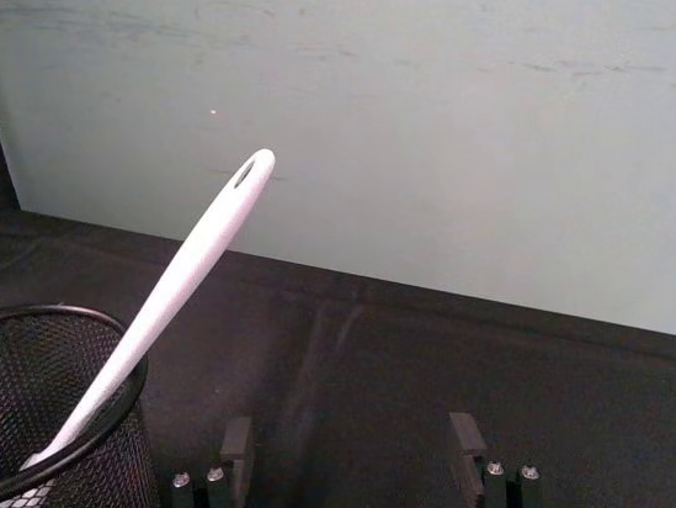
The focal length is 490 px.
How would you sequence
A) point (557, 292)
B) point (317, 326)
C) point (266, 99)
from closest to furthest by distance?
point (317, 326), point (266, 99), point (557, 292)

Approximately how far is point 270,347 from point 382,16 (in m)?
0.446

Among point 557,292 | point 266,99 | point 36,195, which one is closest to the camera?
point 266,99

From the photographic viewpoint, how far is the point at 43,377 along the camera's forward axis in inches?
7.80

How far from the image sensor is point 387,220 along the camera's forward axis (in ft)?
2.353

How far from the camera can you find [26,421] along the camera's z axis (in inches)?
7.87

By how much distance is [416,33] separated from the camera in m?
0.588

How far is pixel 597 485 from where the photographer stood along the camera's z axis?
26.4 centimetres

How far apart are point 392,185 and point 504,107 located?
175mm

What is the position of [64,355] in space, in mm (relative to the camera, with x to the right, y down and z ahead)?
(-114, 42, 196)

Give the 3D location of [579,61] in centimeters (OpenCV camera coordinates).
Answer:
(27.7, -22.2, 56.4)

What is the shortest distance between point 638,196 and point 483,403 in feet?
1.510

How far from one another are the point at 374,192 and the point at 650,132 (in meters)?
0.342

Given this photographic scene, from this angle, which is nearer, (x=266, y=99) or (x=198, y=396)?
(x=198, y=396)

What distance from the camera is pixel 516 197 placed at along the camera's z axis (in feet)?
2.158

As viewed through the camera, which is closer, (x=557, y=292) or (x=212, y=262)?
(x=212, y=262)

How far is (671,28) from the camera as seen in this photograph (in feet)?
1.742

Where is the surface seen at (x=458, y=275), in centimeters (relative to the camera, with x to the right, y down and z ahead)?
(18.0, 3.2, 73.7)

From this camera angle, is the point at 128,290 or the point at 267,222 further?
the point at 267,222

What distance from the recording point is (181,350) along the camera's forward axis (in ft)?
1.064

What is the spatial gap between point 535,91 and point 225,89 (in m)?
0.406

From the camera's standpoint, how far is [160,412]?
28.3 cm

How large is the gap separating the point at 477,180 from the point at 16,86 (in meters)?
0.736
